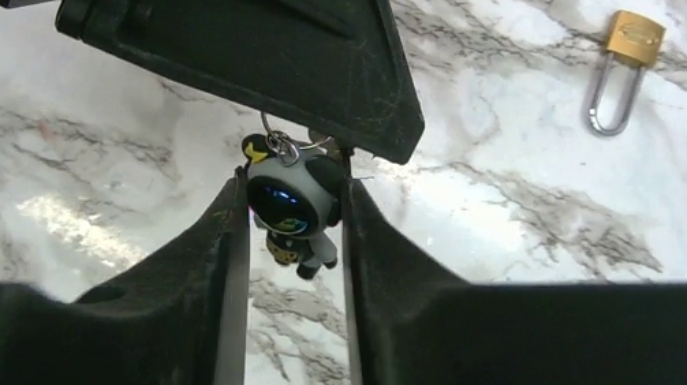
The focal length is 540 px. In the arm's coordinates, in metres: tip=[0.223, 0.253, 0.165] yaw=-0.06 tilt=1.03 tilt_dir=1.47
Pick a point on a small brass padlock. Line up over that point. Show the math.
Small brass padlock: at (635, 34)
Where the gripper would land: (300, 193)
Error right in the image ≈ 0.199 m
Error up in the image ≈ 0.092 m
Image right, in the arm's axes = (cos(yaw), sin(yaw)) = (cos(-0.06), sin(-0.06)) = (0.998, -0.060)
Image up, in the arm's axes = (-sin(yaw), cos(yaw)) = (0.060, 0.998)
Move = error right * image right + error up * image up = 0.199 * (0.998, -0.060) + 0.092 * (0.060, 0.998) = (0.204, 0.080) m
New position = tip + move = (0.223, 0.253) + (0.204, 0.080) = (0.427, 0.333) m
Length of the move = sqrt(0.204^2 + 0.080^2) = 0.219 m
Lined up to begin with (within 0.02 m)? 0.219 >= 0.02, so no
